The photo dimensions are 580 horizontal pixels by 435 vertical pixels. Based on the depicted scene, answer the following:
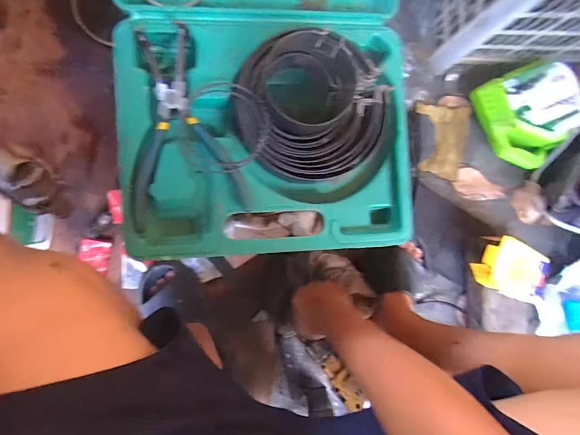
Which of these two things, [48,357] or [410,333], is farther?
[410,333]

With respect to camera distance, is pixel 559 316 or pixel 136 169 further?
pixel 559 316

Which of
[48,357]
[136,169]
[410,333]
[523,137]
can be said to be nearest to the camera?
[48,357]

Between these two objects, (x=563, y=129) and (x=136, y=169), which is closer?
(x=136, y=169)

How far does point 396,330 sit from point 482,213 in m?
0.362

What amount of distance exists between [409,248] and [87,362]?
56.5 cm

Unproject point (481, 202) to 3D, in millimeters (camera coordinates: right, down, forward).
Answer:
(387, -31, 737)

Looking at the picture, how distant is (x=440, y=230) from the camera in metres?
0.694

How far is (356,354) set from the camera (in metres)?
0.389

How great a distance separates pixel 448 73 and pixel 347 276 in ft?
1.440

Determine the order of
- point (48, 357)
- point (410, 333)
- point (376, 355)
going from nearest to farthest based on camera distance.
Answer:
1. point (48, 357)
2. point (376, 355)
3. point (410, 333)

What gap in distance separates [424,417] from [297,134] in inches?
10.57

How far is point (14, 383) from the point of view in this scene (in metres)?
0.207

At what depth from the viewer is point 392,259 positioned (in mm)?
675

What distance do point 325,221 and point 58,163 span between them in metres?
0.558

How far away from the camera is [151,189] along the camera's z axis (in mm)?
290

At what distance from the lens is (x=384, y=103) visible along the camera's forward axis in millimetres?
331

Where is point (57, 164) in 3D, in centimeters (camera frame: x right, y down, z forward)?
(-43.9, -10.0, 60.5)

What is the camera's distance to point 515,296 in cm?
65.1

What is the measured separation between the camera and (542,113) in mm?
625

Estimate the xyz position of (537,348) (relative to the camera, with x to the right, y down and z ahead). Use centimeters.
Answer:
(25.6, 13.6, 38.1)

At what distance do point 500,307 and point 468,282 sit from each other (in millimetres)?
65

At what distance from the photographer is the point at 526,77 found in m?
0.625
